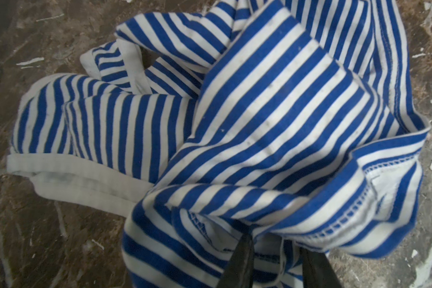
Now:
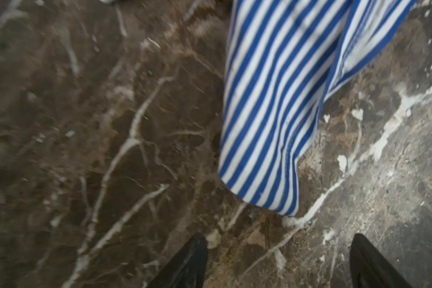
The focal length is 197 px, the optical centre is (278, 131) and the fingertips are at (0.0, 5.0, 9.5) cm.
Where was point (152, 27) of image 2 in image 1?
[95, 224]
